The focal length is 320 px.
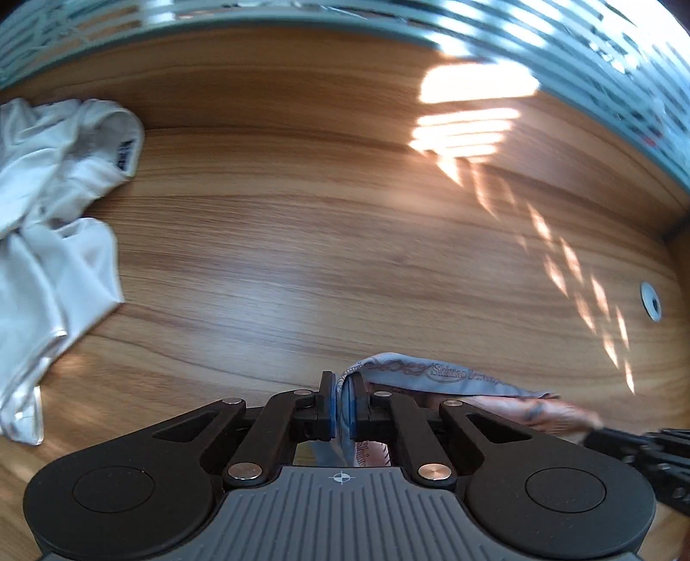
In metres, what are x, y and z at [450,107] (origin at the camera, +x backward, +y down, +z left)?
(-0.296, -0.211, -0.119)

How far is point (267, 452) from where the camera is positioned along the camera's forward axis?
0.224 ft

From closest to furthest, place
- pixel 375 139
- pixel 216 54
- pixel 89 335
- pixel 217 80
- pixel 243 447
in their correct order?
pixel 243 447
pixel 89 335
pixel 216 54
pixel 217 80
pixel 375 139

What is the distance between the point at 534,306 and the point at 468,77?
24.8 cm

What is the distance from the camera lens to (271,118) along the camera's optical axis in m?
0.325

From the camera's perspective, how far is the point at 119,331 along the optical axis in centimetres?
22.5

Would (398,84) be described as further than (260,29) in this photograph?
Yes

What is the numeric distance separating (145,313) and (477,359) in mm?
285

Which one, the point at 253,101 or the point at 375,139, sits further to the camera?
the point at 375,139

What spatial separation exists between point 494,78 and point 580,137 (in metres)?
0.148

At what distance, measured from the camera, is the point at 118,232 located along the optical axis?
261 millimetres

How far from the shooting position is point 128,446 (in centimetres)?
6.1

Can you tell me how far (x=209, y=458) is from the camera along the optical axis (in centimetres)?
6.7

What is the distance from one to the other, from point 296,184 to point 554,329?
0.995ft

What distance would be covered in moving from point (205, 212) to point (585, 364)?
1.377 feet

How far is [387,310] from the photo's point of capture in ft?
0.869

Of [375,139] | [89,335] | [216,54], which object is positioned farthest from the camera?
[375,139]

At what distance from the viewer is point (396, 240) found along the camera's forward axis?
11.62 inches

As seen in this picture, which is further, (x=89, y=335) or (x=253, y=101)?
(x=253, y=101)

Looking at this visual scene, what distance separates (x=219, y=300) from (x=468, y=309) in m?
0.214

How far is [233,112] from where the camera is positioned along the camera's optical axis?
315 mm

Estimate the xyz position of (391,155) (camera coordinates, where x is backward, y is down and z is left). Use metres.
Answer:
(-0.344, -0.165, -0.057)

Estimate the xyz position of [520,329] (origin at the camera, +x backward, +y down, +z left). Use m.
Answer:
(-0.275, 0.029, -0.170)
